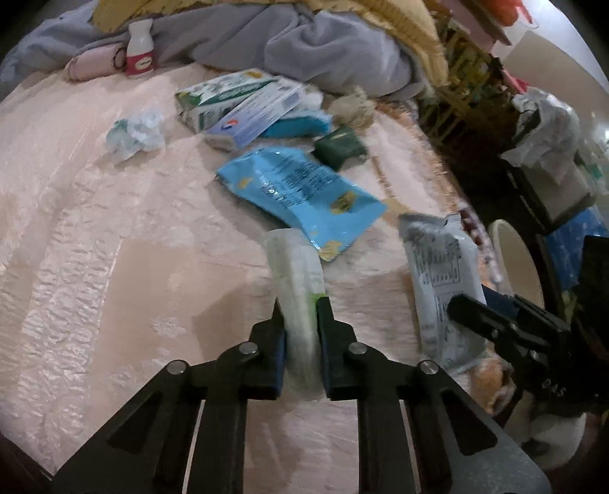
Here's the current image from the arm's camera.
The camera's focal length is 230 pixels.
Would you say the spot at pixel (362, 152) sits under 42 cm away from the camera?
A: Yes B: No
A
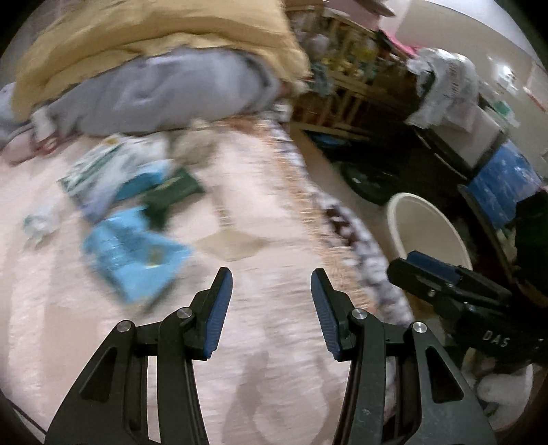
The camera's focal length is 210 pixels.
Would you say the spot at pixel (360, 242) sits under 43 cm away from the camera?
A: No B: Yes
B
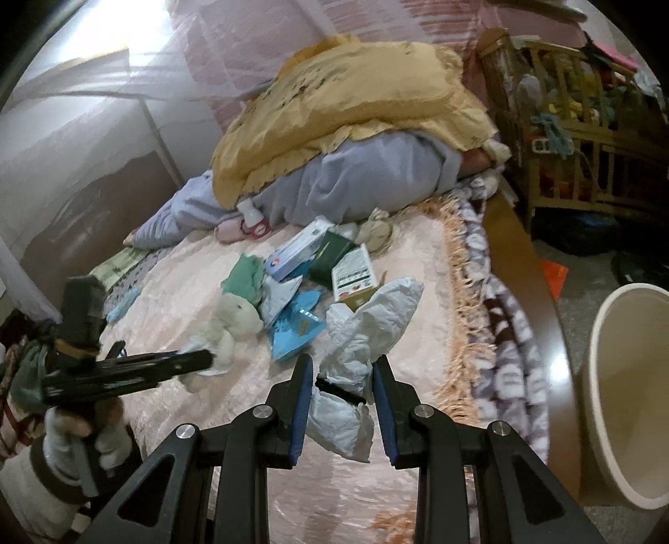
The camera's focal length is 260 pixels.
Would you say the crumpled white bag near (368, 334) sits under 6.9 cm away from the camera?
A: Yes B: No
B
